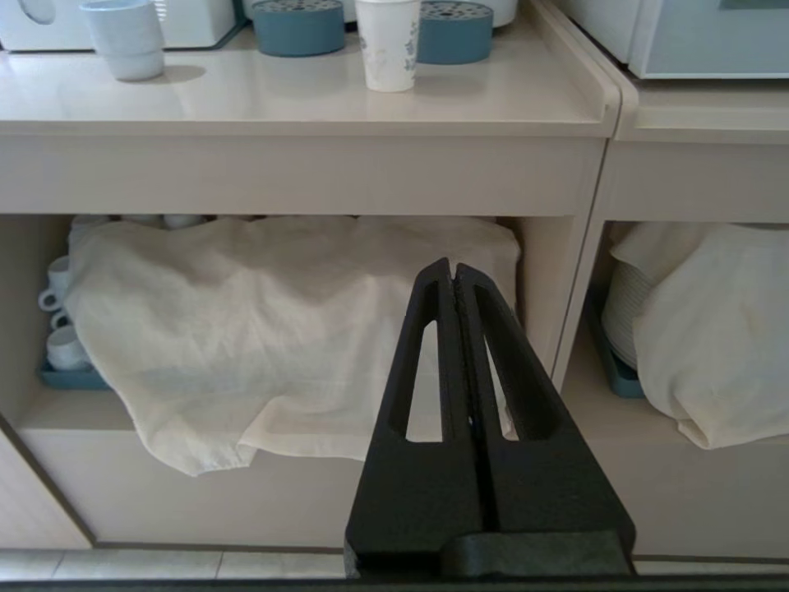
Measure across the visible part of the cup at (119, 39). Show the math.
Real span ≈ 7.1 cm
Endpoints: (94, 45), (160, 30)
Apparent span = √((160 - 94)² + (45 - 30)²) = 68 px
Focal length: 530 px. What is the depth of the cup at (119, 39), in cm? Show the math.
Depth = focal length · real span / apparent span = 530 · 7.1 / 68 = 55.3 cm
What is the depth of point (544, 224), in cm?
69.4
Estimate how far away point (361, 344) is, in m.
0.784
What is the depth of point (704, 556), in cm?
102.3
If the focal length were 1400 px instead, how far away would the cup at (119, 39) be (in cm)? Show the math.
Depth = focal length · real span / apparent span = 1400 · 7.1 / 68 = 146.2 cm
